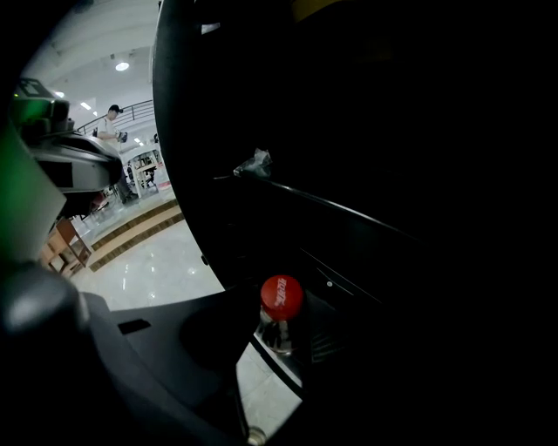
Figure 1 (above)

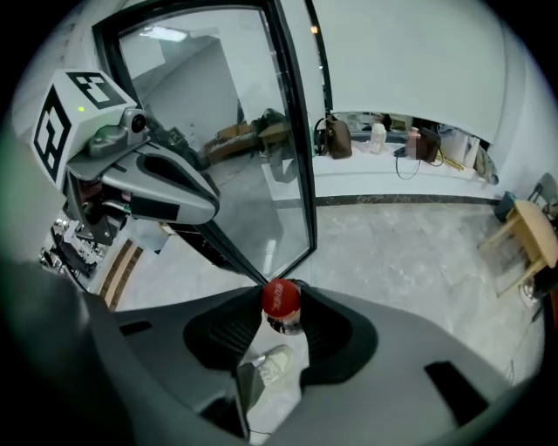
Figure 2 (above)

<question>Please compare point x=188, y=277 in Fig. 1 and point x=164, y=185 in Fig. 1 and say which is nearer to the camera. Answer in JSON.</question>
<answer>{"result": "point x=188, y=277 in Fig. 1"}</answer>
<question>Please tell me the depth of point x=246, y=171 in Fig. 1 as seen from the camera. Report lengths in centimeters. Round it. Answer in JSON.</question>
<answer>{"result_cm": 16}</answer>
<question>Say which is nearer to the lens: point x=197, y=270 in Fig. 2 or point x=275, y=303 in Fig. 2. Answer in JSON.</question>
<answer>{"result": "point x=275, y=303 in Fig. 2"}</answer>
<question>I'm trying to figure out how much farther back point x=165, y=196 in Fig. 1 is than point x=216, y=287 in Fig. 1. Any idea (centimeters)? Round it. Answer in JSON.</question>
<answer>{"result_cm": 78}</answer>
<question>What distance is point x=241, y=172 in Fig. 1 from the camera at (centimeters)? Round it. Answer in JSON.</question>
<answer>{"result_cm": 16}</answer>
